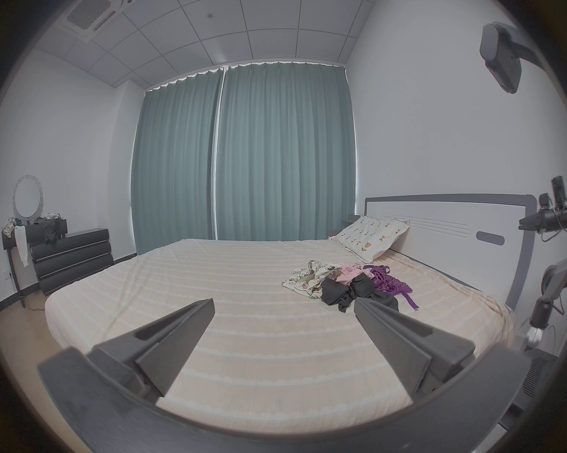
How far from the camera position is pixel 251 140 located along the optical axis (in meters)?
1.737

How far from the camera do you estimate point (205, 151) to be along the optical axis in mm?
1746

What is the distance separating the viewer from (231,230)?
74.74 inches

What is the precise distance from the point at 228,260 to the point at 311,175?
4.551ft

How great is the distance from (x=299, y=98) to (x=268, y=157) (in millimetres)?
958

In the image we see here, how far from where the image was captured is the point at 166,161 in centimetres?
176.2

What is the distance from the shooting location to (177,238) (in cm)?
192.0

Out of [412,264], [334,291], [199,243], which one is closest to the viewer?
[334,291]

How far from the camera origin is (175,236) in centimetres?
191.8

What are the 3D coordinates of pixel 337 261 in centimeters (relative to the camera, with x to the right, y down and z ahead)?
(36.3, 23.1, 97.4)

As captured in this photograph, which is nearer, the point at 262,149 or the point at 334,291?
the point at 334,291

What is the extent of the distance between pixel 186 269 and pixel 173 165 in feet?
5.762

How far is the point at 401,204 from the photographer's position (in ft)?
3.172

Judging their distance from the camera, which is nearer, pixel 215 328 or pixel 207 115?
pixel 215 328

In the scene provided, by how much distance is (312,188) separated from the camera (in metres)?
1.825

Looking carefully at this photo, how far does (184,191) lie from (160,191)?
0.431m

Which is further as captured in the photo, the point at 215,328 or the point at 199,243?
the point at 199,243

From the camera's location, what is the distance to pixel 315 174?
5.908 ft

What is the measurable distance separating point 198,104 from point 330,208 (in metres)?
2.355

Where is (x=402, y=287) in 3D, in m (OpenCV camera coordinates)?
(0.533, 0.273, 0.547)

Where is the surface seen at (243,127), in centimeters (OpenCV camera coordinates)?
(-50.4, -126.5, 171.0)

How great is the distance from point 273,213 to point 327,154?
1.010m

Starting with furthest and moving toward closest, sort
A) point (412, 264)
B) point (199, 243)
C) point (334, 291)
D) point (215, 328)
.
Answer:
1. point (199, 243)
2. point (412, 264)
3. point (334, 291)
4. point (215, 328)
